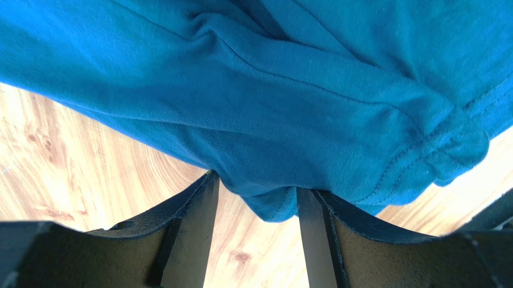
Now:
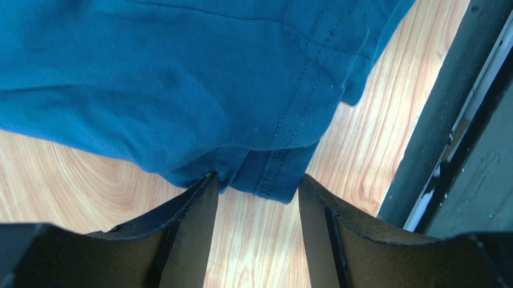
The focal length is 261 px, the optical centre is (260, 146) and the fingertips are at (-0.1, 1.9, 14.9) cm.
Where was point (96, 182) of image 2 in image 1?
[176, 176]
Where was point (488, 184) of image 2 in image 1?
out of view
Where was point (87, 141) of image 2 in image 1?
[182, 153]
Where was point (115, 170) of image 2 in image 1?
[194, 171]
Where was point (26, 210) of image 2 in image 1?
[116, 182]
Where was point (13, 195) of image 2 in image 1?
[108, 170]
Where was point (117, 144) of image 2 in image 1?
[209, 164]
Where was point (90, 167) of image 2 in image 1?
[174, 165]
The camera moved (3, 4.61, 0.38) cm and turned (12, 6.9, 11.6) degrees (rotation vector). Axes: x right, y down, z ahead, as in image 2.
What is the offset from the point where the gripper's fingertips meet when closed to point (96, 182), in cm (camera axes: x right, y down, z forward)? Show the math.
Match in image 1: (176, 176)
Lens distortion: small
Without the rotation = (176, 176) rotated by (-12, -6.9, -11.6) degrees = (149, 258)
Disparity in y = 258 − 182 = 76 px
Pixels from centre = 258 − 146 = 112 px
Depth = (focal length × move down − pixels from centre × move ahead) / disparity = (261 × 4.61 − 112 × 0.38) / 76 = (1203.21 − 42.56) / 76 = 1160.65 / 76 = 15.3 cm
Right of the camera = (x − centre x) × depth / focal length = (96 − 260) × 15.3 / 261 = -9.6 cm
Down from the camera = (y − centre y) × depth / focal length = (182 − 146) × 15.3 / 261 = 2.1 cm
From the fingertips = (right, down, depth) − fingertips = (-9.6, 2.1, 15.3) − (-0.1, 1.9, 14.9) = (-9.5, 0.2, 0.4) cm
Between the fingers? no
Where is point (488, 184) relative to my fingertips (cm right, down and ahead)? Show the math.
Match in image 1: out of view, so can't triangulate
Estimated depth ≈ 16.3 cm
Right of the camera ≈ 14.5 cm
Down from the camera ≈ 2.4 cm
From the fingertips = (right, down, depth) − fingertips = (14.5, 2.4, 16.3) − (-0.1, 1.9, 14.9) = (14.6, 0.5, 1.4) cm
Between the fingers? no
